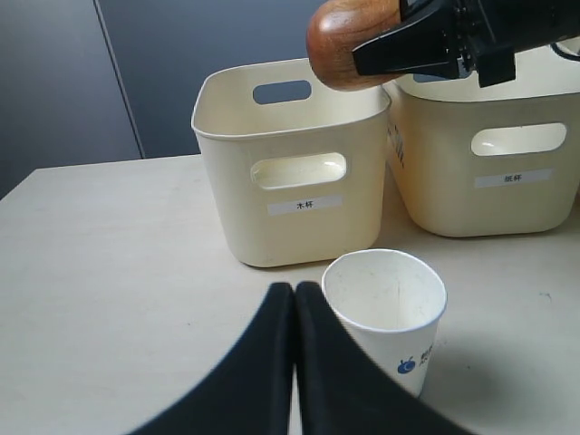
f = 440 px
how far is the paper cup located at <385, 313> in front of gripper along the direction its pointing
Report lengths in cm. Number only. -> 17.3
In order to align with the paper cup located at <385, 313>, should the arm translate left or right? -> right
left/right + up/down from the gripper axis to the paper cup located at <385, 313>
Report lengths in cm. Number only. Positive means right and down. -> 6.9, 12.0
